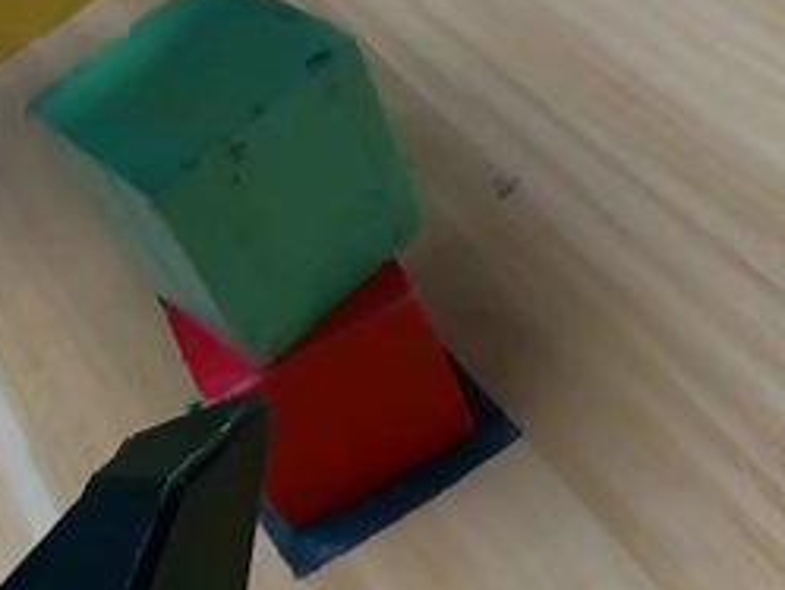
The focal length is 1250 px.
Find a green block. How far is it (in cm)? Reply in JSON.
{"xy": [228, 124], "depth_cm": 17.7}
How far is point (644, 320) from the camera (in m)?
0.24
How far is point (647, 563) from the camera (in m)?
0.21
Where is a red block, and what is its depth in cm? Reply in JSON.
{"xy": [360, 399], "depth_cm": 21.5}
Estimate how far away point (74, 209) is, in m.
0.31
